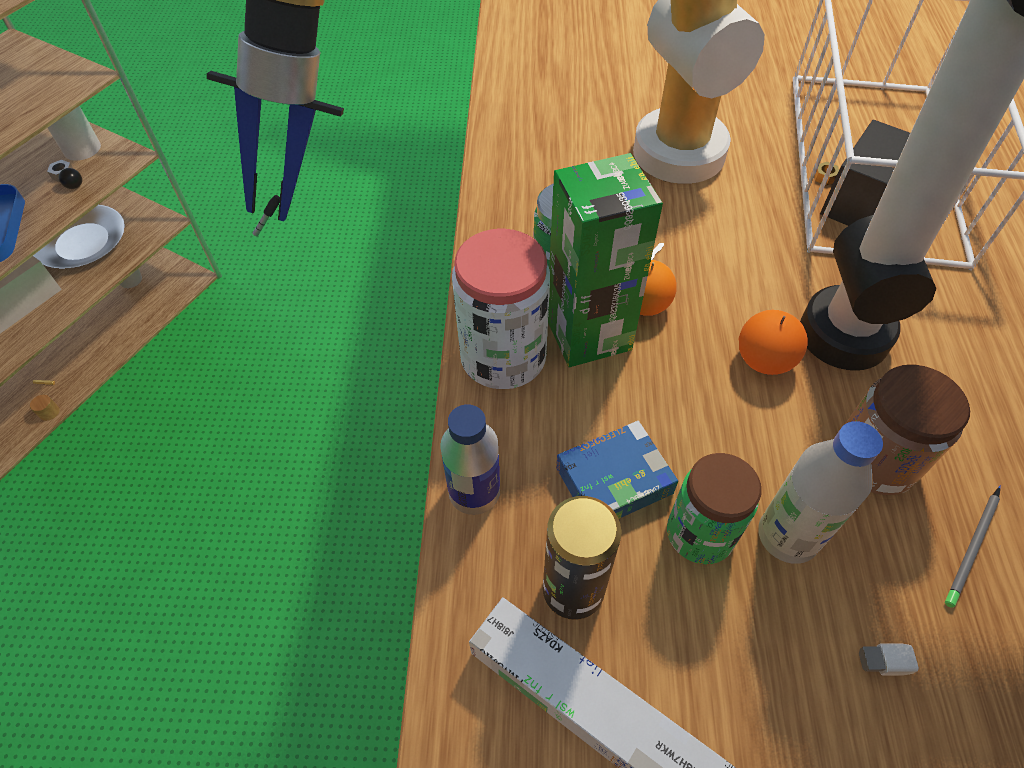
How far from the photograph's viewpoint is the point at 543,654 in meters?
0.578

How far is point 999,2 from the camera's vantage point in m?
0.480

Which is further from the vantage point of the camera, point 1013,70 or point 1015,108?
point 1015,108

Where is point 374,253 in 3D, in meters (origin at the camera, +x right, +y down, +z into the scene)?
(-0.342, -0.325, 1.864)

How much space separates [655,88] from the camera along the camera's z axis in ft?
3.427

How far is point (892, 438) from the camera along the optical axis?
2.050ft

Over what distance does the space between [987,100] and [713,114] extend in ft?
1.280

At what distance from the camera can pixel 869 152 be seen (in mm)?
853

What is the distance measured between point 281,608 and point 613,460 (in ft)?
3.010

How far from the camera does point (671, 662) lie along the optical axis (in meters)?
0.609

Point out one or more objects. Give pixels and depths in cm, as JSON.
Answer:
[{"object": "pen", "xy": [973, 549], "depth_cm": 65.4}, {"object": "bottle", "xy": [820, 493], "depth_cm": 56.0}]

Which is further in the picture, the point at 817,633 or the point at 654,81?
the point at 654,81

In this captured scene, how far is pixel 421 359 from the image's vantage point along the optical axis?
5.507ft

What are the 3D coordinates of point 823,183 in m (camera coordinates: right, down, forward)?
(0.350, -0.225, 0.841)

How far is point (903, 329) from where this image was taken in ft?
2.629

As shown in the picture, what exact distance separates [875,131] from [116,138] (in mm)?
1431

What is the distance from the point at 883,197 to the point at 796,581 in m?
0.339
